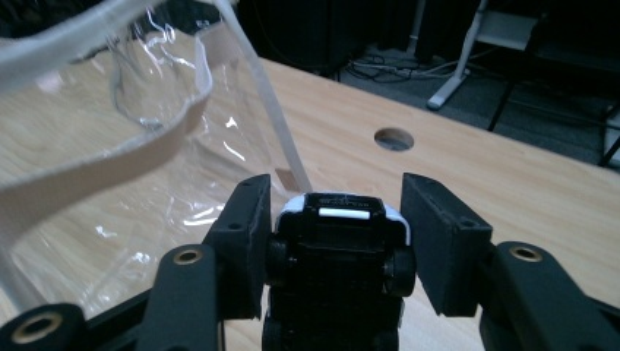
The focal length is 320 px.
Prompt: Distance, point 205,212 to the small black-and-white toy car @ 335,247 (centimeters)?
Response: 24.8 cm

Prompt: Out of point 315,177 and point 559,54, which is closer in?
Response: point 315,177

Prompt: Quick one: depth of the small black-and-white toy car @ 335,247 (centimeters)?
Response: 8.4 cm

Prompt: the depth at point 180,205 (centimeters)?
Response: 31.4 cm

Prompt: closest to cam between point 475,163 and point 205,212?
Response: point 205,212

Prompt: Depth reading at point 492,329 (centimeters)?
Response: 6.4 cm

Prompt: Please report the distance between the lens and point 458,87. Give it in centimeters.
Response: 166.6 cm

